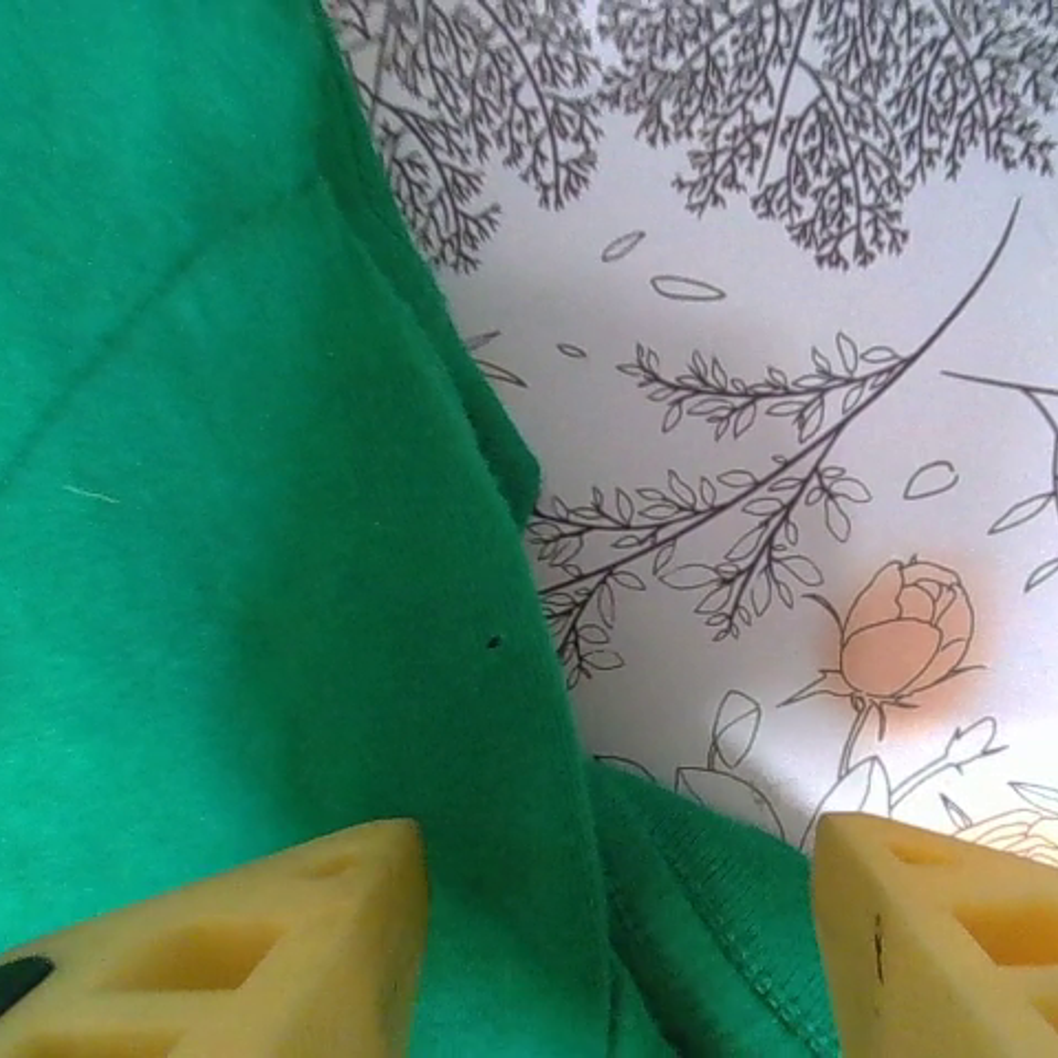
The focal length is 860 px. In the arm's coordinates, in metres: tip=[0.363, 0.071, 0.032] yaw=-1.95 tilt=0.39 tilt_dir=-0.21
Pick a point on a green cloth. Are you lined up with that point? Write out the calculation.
Green cloth: pixel (219, 618)
Where the gripper would land: (629, 799)
Gap right in the picture ≈ -0.052 m
Gap up in the picture ≈ 0.023 m
Picture right, in the arm's axes = (cos(yaw), sin(yaw)) = (cos(-1.95), sin(-1.95)) = (-0.370, -0.929)
Picture up, in the arm's axes = (-sin(yaw), cos(yaw)) = (0.929, -0.370)
Move = gap right × picture right + gap up × picture up = -0.052 × (-0.370, -0.929) + 0.023 × (0.929, -0.370) = (0.041, 0.040) m
Goal = tip + move = (0.363, 0.071) + (0.041, 0.040) = (0.404, 0.111) m
Length of the move = √(0.041² + 0.040²) = 0.057 m
Lined up (within 0.02 m)? 0.057 ≥ 0.02, so no
